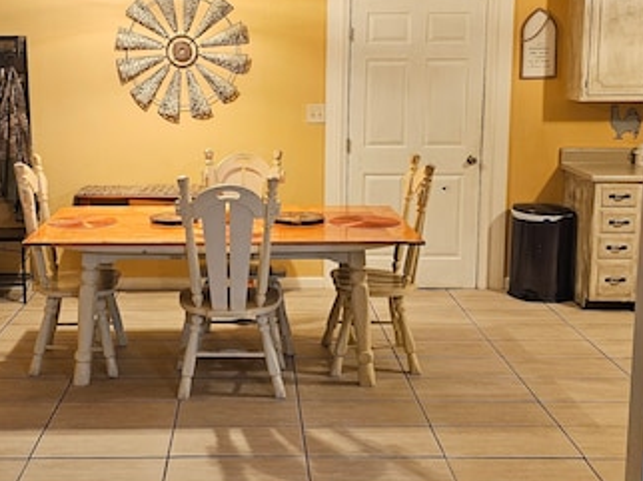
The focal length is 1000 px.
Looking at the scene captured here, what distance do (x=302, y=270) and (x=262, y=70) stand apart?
4.34 ft

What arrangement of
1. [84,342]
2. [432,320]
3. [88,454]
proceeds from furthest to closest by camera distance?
[432,320]
[84,342]
[88,454]

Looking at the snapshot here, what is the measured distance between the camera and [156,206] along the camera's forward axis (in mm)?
5699

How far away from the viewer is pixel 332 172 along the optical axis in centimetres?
638

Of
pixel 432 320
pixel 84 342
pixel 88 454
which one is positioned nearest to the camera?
pixel 88 454

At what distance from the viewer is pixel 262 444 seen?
12.8 ft

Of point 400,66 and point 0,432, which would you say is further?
point 400,66

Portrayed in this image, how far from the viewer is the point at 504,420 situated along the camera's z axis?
4229 mm

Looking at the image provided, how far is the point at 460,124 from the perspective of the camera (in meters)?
6.36

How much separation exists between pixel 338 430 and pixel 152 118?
290 centimetres

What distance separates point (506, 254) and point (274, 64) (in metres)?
1.91

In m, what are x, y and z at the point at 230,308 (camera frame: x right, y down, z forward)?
(-0.39, 0.29, 4.30)

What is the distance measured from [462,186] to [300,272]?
46.3 inches

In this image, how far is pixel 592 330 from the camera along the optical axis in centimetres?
564

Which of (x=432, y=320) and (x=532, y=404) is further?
(x=432, y=320)

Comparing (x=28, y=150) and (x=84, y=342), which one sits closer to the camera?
(x=84, y=342)

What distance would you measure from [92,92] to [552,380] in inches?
130

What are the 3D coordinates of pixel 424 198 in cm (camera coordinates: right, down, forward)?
(47, -20, 465)

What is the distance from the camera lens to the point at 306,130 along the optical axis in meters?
6.34

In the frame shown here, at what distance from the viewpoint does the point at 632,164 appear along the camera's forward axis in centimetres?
636

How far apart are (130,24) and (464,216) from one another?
2.44m

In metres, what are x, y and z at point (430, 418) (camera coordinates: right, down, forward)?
(0.45, 0.73, 4.23)

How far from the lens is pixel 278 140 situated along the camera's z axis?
6.34 meters
